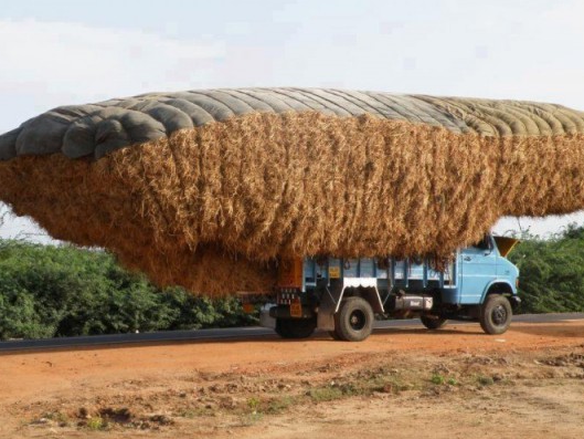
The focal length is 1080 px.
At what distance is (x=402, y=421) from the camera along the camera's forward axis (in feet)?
39.9

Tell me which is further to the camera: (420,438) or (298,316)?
(298,316)

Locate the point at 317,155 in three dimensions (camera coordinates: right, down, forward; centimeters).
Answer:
(43, -108, 1827)

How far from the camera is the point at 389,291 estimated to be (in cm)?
2047

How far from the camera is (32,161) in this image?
57.5 feet

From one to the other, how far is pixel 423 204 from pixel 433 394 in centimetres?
603

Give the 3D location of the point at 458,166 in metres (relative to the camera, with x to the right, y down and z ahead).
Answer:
(3.08, -0.98, 19.97)

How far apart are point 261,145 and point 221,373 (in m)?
3.94

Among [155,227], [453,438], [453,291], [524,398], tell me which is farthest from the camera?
[453,291]

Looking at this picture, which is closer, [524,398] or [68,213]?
[524,398]

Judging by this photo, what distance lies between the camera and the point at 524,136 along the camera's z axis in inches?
826

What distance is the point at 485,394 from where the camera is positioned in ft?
46.1

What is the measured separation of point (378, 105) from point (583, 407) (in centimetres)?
832

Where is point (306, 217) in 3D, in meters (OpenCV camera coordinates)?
(0.24, -0.04, 18.14)

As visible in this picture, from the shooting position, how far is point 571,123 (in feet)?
71.7

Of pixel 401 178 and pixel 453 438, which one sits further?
pixel 401 178

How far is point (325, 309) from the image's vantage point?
64.4 feet

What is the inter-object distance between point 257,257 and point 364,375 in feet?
12.8

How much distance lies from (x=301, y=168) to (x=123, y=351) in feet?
14.4

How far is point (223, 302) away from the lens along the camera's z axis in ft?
85.6

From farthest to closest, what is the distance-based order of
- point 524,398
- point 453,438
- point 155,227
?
point 155,227, point 524,398, point 453,438

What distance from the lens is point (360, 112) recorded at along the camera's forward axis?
754 inches

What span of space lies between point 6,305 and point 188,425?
1232cm
